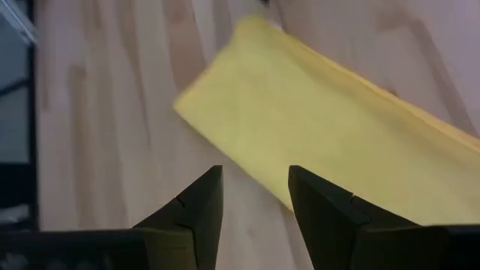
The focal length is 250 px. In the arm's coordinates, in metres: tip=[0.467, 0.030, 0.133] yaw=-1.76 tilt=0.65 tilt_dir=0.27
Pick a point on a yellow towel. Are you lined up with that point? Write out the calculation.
Yellow towel: at (279, 106)
Going straight down, the gripper lands at: (295, 182)
Offset right in the image ≈ -0.012 m
Offset up in the image ≈ 0.078 m
Image right, in the arm's axes = (cos(yaw), sin(yaw)) = (cos(-1.76), sin(-1.76)) = (-0.188, -0.982)
Image up, in the arm's axes = (-sin(yaw), cos(yaw)) = (0.982, -0.188)
Move = offset right × image right + offset up × image up = -0.012 × (-0.188, -0.982) + 0.078 × (0.982, -0.188) = (0.079, -0.003) m
Goal = tip + move = (0.467, 0.030) + (0.079, -0.003) = (0.546, 0.027) m
Distance to move = √(0.079² + (-0.003)²) = 0.079 m
Lined up (within 0.02 m)? 0.079 ≥ 0.02, so no
